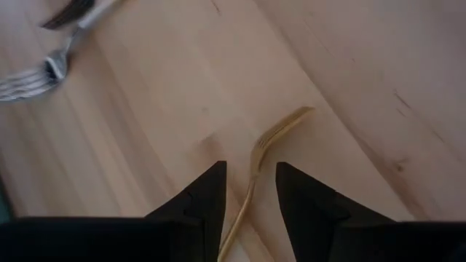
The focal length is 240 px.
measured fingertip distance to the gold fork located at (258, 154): 0.038 m
